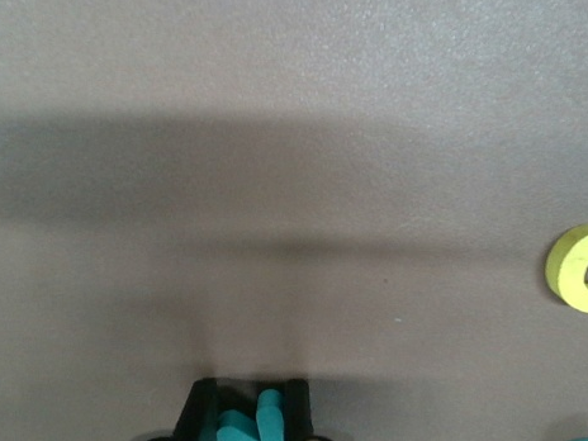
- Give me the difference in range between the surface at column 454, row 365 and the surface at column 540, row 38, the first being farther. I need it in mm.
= 23
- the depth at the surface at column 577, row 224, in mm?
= 143
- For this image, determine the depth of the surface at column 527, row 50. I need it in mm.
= 131
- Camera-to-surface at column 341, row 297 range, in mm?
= 148
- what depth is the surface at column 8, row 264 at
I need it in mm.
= 145
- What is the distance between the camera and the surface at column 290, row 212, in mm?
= 142
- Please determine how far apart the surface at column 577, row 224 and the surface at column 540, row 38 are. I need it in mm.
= 54
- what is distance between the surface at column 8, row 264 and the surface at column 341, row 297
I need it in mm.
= 101
